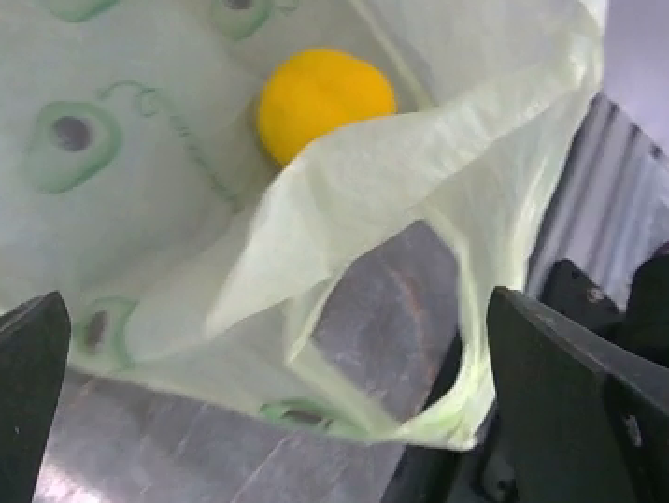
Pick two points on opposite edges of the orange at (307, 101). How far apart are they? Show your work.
True size ≈ 8.0 cm
Edge pixels: (256, 127), (376, 67)
Size in pixels = √((376 − 256)² + (127 − 67)²) = 134 px
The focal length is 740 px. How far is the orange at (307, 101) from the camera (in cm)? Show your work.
Depth = focal length × true size / size in pixels = 740 × 8.0 / 134 = 44.2 cm
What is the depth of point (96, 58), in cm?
42.0
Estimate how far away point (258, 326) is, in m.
0.314
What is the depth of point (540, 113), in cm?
23.7
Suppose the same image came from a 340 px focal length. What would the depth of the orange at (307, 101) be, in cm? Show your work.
Depth = focal length × true size / size in pixels = 340 × 8.0 / 134 = 20.3 cm
